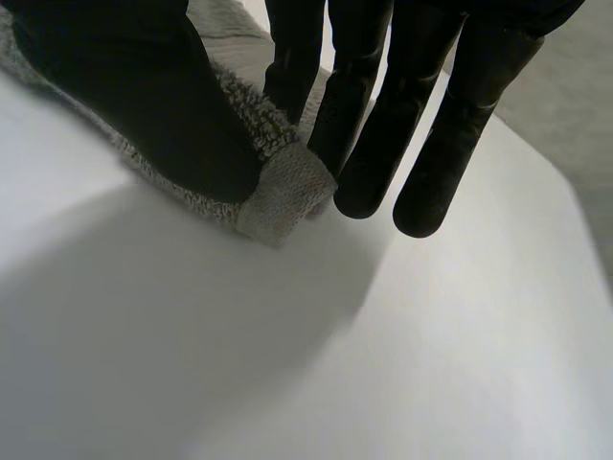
the point at (563, 100) range from camera - 550 mm
the point at (582, 140) distance to camera - 563 mm
the point at (555, 137) z distance from camera - 577 mm
the point at (595, 167) distance from lens - 573 mm
the point at (580, 137) depth - 563 mm
further back: the point at (581, 131) or the point at (485, 149) - the point at (581, 131)
